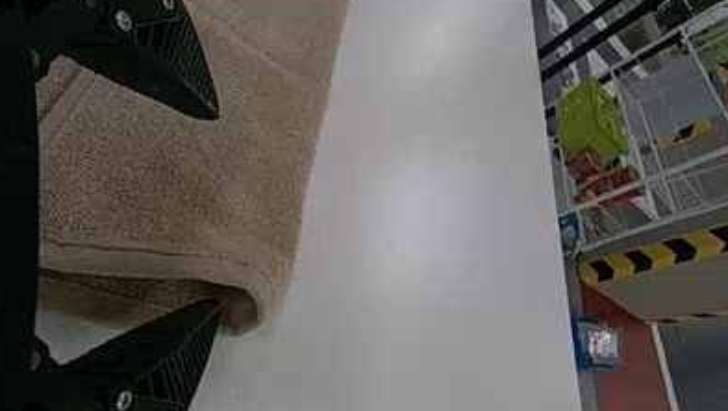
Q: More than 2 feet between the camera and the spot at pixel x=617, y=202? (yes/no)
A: yes
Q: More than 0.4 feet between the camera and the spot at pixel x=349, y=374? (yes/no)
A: yes
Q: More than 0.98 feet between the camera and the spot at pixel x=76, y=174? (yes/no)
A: no
